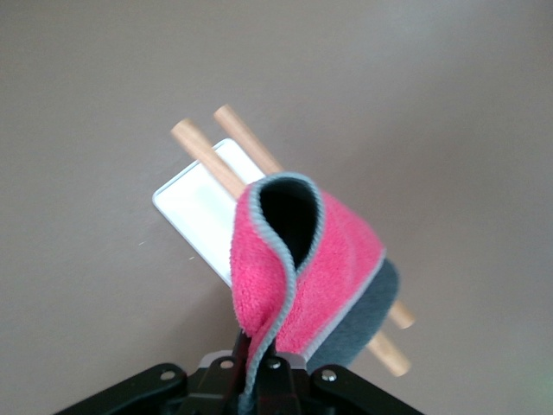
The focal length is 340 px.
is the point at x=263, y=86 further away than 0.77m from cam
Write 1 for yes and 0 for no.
0
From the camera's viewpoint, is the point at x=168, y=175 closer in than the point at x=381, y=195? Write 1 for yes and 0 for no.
1
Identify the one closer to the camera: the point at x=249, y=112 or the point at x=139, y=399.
the point at x=139, y=399
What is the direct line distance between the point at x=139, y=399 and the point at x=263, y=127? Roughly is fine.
0.33m
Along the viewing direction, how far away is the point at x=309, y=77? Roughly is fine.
0.42m
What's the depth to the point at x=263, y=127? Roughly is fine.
0.39m
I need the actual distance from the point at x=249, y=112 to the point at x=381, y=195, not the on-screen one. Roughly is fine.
0.19m
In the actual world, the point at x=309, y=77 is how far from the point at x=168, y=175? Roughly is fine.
0.21m
